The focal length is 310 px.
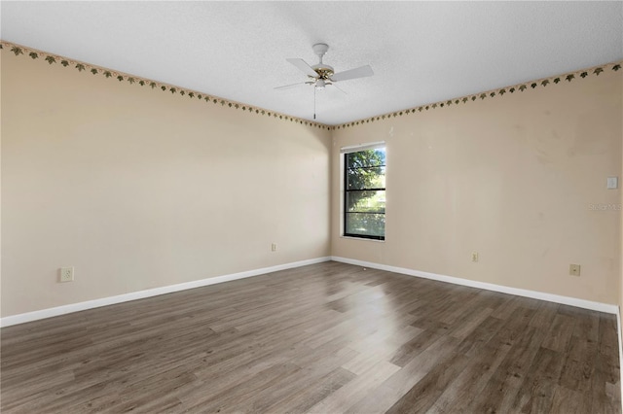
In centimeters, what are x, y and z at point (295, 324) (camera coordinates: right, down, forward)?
(-15, 108, 288)

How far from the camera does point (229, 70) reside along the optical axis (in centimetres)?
334

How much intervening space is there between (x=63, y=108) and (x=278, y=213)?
294 cm

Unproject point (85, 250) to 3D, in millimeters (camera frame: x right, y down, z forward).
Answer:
(-2336, 447, 3229)

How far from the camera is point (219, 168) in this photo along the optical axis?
4.30 m

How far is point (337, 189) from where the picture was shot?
583cm

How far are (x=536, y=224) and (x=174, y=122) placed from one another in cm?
446

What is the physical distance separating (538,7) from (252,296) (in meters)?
3.68

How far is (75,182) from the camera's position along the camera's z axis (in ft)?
10.4

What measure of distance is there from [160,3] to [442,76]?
281 cm

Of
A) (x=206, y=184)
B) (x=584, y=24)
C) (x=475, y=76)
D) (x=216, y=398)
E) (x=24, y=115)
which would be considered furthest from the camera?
(x=206, y=184)

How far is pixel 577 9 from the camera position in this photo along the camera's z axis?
222cm

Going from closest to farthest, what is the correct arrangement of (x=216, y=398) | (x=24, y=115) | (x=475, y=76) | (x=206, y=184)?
(x=216, y=398)
(x=24, y=115)
(x=475, y=76)
(x=206, y=184)

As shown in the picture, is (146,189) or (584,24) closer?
(584,24)

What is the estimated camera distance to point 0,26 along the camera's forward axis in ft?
8.31

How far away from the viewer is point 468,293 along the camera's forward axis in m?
3.77

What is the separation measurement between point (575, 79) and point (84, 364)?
5160 mm

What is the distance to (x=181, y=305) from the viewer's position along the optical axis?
11.0 feet

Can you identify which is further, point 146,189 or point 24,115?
point 146,189

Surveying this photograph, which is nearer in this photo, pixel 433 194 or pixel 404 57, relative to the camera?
pixel 404 57

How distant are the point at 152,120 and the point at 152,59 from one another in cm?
80

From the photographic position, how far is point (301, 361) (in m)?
2.21

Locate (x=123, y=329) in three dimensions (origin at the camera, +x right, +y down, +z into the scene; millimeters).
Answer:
(-1643, 1074, 2729)
